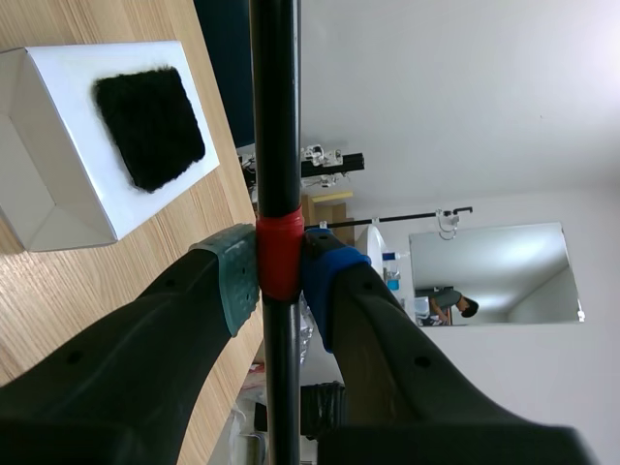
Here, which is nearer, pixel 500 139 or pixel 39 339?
pixel 39 339

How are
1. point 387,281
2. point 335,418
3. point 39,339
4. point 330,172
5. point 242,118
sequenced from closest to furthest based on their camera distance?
1. point 39,339
2. point 242,118
3. point 330,172
4. point 335,418
5. point 387,281

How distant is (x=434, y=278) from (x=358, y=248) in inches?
23.01

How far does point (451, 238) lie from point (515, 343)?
0.723m

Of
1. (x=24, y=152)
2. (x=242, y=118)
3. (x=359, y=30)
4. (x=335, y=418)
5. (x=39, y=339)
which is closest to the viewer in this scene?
(x=24, y=152)

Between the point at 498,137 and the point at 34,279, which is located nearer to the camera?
the point at 34,279

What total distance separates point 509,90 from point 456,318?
53.43 inches

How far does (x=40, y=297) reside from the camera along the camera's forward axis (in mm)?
265

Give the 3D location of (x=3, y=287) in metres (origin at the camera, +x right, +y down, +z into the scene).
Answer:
(-0.203, 0.037, 0.242)

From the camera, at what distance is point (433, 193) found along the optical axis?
8.003 feet

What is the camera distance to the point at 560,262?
224.5 centimetres

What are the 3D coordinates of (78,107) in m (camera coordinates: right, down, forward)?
(-0.136, -0.071, 0.215)

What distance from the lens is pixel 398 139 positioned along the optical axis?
1.941m

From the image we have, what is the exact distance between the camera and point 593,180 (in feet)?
7.340

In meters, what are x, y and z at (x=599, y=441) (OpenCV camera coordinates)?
(1.456, 1.086, 1.923)

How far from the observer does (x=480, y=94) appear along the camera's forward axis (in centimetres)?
162.8

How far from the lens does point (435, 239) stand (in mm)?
2498

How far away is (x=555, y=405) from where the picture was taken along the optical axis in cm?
203.4

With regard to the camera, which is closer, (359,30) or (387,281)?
(359,30)

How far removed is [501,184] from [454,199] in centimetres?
30.0

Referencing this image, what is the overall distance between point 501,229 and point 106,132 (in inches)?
99.77

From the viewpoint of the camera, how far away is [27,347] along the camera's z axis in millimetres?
254
